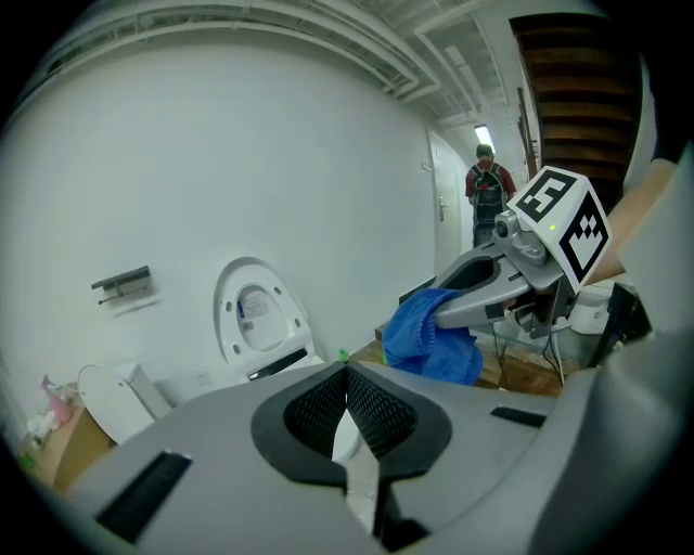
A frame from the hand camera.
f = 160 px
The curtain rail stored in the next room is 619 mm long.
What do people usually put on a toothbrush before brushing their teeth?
Toothpaste

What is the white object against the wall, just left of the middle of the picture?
It is a toilet with its lid raised.

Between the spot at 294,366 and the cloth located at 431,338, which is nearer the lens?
the cloth located at 431,338

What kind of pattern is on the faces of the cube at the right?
Black and white square markers

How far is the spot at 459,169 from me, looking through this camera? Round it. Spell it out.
two hundred thirty-five centimetres

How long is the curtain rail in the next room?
619 mm

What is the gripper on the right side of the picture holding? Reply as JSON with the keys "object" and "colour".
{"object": "cloth", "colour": "blue"}

